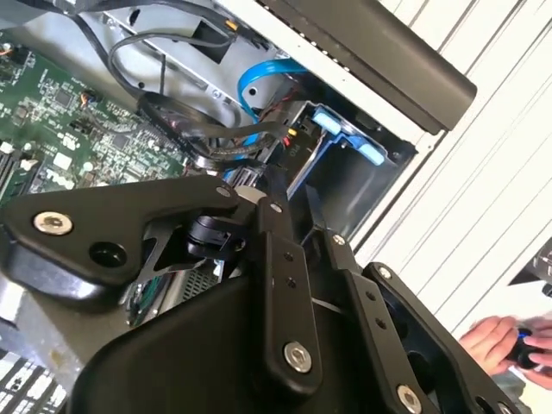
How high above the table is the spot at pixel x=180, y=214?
approx. 252mm
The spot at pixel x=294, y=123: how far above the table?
approx. 145mm
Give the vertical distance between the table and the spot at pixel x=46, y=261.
approx. 286mm
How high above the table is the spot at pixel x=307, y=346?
approx. 290mm
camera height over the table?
approx. 347mm
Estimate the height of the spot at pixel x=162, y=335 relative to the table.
approx. 290mm
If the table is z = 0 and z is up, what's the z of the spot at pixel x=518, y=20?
approx. 0mm
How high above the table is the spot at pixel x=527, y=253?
approx. 0mm
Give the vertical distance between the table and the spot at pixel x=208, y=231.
approx. 240mm
